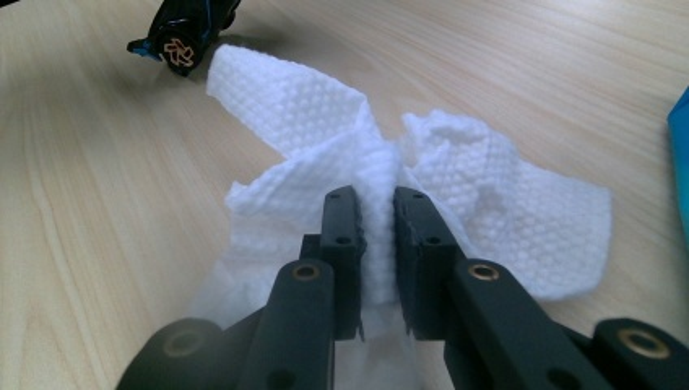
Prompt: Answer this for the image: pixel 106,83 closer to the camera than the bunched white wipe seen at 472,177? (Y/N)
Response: N

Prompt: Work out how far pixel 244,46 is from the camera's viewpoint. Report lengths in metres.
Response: 0.237

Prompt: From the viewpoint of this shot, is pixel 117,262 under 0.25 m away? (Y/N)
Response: Y

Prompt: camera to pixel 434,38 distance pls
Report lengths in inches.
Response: 8.2

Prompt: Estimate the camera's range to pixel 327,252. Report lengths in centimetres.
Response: 7.1

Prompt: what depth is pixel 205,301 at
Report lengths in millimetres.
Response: 112

